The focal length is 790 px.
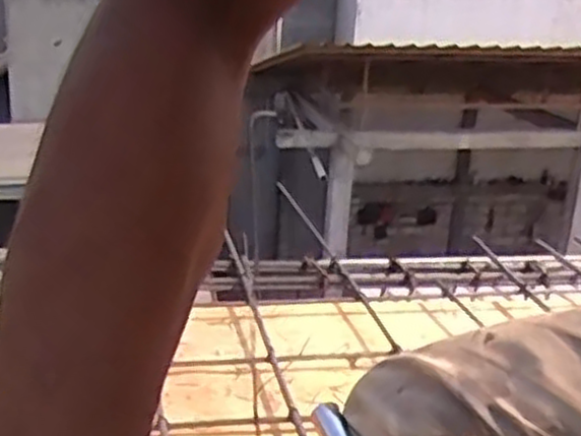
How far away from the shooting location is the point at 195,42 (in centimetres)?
29.2

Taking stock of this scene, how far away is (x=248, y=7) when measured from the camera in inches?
11.59

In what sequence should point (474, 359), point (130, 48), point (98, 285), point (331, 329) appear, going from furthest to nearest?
point (331, 329)
point (474, 359)
point (130, 48)
point (98, 285)

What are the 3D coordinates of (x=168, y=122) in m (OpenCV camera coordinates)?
(-0.044, -0.035, 0.284)

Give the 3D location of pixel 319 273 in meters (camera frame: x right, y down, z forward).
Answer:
(0.039, 0.077, 1.091)

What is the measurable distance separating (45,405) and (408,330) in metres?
0.865

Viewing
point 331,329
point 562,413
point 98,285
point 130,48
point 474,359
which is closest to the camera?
point 98,285

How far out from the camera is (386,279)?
1.140 m

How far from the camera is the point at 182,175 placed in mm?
283

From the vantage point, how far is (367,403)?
64.8 centimetres

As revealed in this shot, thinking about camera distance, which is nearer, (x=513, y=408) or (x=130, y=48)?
(x=130, y=48)

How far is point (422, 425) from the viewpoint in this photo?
1.934 ft

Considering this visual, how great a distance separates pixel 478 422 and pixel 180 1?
38.7 centimetres

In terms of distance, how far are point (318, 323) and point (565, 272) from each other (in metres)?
0.415

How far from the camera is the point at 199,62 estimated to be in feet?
0.957

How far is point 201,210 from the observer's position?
28.5cm

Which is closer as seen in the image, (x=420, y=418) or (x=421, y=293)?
(x=420, y=418)

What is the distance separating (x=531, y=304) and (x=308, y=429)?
50.3cm

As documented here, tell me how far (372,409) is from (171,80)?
1.372ft

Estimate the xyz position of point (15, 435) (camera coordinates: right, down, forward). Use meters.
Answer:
(-0.085, 0.067, 0.238)

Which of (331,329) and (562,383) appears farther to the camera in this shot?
(331,329)

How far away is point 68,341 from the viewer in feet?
0.836
